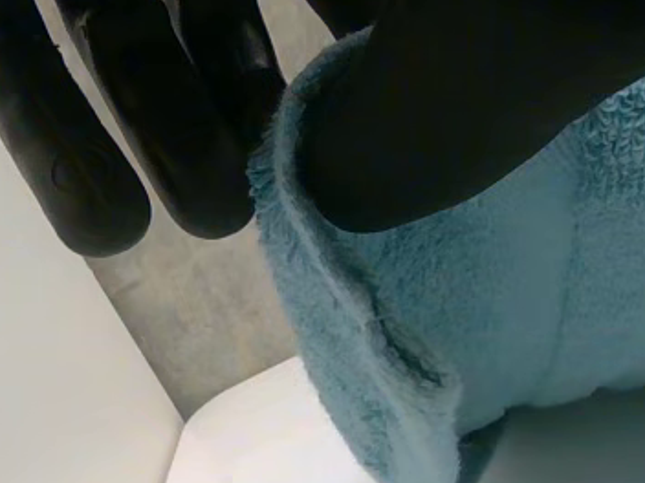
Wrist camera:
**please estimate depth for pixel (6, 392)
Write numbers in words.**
Forty-six centimetres

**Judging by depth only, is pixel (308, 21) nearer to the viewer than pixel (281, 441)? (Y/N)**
N

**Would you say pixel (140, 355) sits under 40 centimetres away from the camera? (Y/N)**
N

